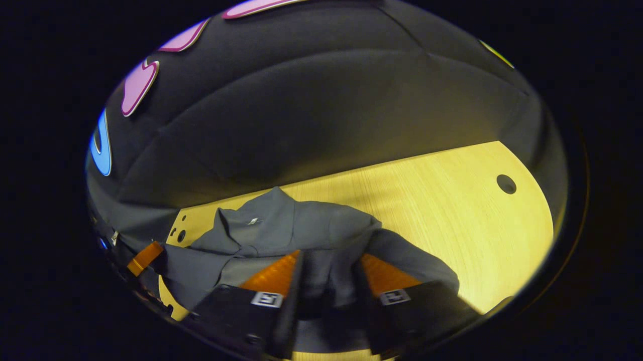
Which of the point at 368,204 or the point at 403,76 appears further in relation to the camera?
the point at 368,204

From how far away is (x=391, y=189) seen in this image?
0.262 meters

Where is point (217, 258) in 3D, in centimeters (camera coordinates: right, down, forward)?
(-20.0, 15.9, 22.8)

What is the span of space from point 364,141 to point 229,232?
0.324 meters

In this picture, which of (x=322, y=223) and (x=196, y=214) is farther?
(x=196, y=214)

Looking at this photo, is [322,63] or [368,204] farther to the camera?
[368,204]

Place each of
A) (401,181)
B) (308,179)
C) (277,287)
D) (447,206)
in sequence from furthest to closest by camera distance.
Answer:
(308,179) → (401,181) → (447,206) → (277,287)

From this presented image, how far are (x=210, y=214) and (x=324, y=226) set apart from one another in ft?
1.110

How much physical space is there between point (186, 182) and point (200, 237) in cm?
15.1

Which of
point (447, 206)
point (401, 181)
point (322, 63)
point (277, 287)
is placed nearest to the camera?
point (277, 287)

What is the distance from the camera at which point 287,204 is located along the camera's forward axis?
287 millimetres

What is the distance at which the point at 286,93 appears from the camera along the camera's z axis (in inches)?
5.70

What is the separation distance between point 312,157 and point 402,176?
16.8 centimetres

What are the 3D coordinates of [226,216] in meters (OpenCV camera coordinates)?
(-0.217, 0.082, 0.311)

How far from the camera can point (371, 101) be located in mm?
167

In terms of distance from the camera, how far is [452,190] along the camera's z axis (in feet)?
0.704

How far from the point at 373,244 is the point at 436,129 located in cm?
23.8

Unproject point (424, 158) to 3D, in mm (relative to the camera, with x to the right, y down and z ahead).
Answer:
(210, -62, 284)

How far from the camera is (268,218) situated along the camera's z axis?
27.7cm

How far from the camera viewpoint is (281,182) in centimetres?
31.6

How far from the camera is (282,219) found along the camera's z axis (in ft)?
0.880

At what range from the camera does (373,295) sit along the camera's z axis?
0.207ft

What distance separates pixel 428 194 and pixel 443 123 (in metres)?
0.146
